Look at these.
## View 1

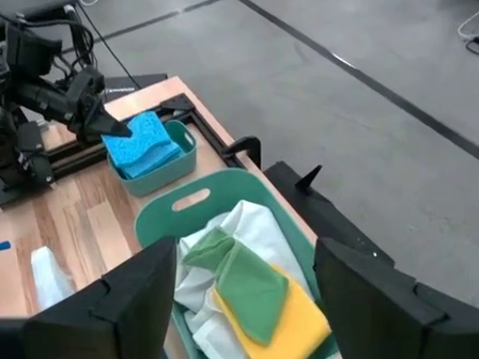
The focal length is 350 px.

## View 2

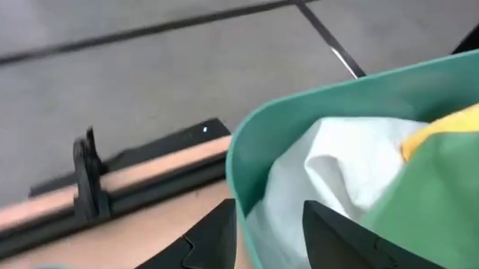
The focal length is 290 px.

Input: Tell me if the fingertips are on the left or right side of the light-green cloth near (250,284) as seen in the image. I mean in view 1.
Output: left
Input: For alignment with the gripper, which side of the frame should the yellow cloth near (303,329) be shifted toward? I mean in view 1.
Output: left
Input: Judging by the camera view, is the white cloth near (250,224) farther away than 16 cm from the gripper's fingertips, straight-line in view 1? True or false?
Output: true
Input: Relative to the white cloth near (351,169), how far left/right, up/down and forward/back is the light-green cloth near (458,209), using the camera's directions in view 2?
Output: right: 5.8 cm, down: 2.3 cm, back: 1.4 cm
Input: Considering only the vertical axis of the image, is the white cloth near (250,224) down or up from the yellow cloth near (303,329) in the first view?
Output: up
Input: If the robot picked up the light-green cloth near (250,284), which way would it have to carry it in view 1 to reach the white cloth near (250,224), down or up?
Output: up
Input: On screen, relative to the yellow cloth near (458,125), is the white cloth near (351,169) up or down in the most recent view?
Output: down
